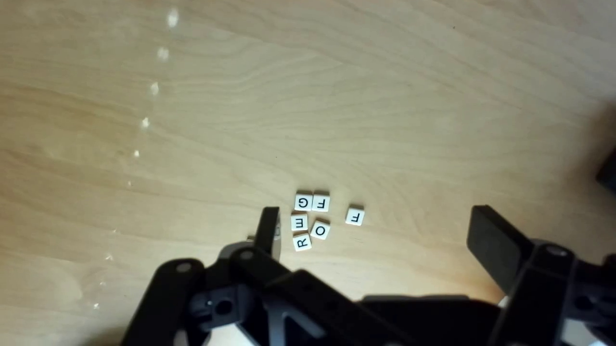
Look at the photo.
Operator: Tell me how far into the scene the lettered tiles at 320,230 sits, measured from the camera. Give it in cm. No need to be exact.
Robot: 41
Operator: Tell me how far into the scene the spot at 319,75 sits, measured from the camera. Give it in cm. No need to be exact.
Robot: 36
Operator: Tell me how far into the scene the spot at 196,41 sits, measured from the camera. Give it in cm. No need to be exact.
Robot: 34
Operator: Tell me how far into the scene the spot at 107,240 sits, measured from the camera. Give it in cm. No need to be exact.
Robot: 40
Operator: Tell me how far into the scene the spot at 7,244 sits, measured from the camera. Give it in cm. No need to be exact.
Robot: 40
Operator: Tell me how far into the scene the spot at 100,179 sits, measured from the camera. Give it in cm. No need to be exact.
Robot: 38
